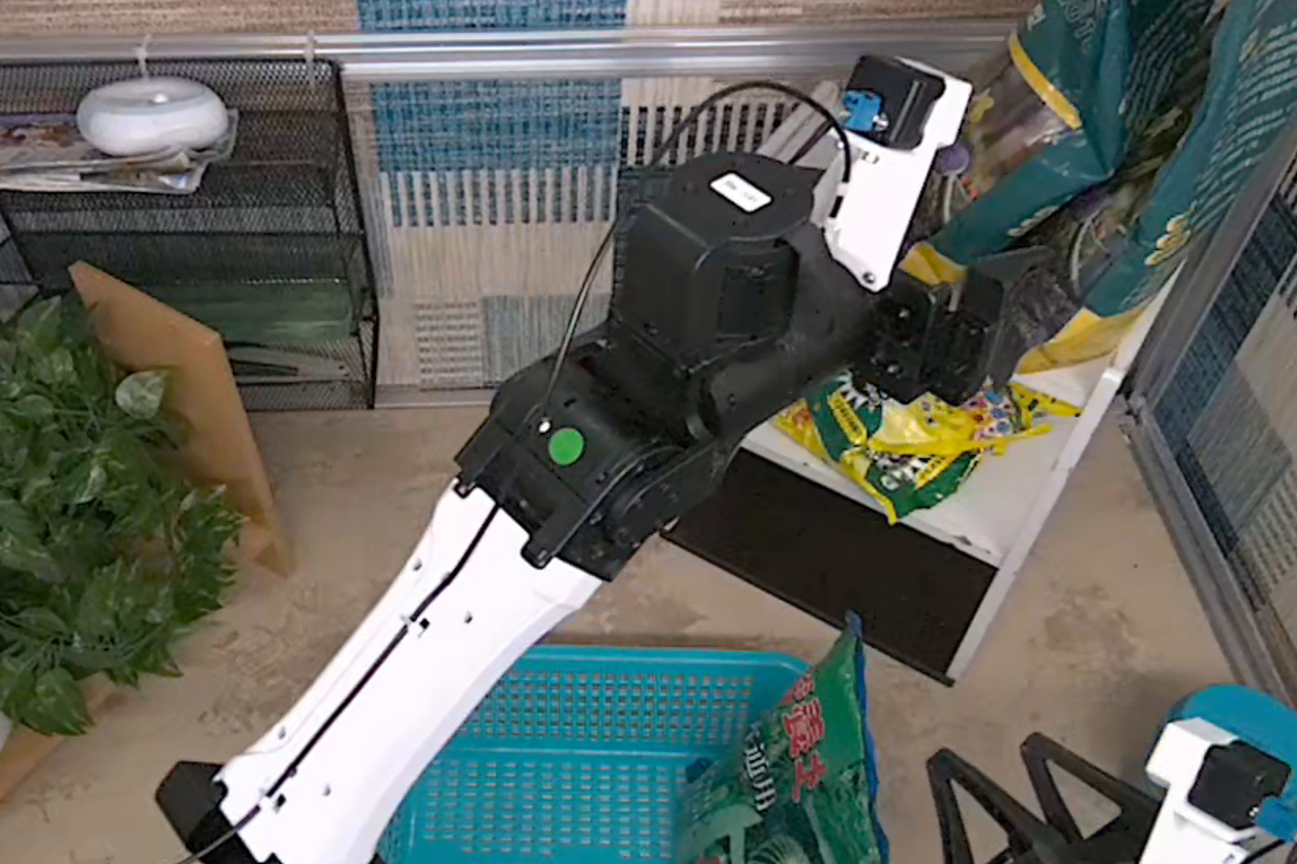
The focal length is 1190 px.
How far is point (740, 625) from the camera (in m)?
1.055
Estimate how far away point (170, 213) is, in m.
1.094
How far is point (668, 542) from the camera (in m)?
1.108
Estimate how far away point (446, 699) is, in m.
0.492
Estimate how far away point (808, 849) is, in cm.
74.8
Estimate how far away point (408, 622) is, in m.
0.486
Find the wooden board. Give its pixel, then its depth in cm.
(191, 359), 87.6 cm
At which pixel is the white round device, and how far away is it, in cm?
(145, 114), 88.2 cm
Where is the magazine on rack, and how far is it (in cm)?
(38, 150), 91.2 cm
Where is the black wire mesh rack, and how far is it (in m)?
(266, 251), 1.128 m
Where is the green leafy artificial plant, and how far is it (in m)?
(52, 524), 0.788 m
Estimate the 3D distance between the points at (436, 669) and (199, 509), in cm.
48.3
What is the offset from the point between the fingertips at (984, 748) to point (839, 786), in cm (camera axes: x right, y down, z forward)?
-5.9, 3.8, 7.7
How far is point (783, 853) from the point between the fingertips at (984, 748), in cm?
17.1
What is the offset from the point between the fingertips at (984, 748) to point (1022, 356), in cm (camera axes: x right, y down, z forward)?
4.4, -22.0, 5.8
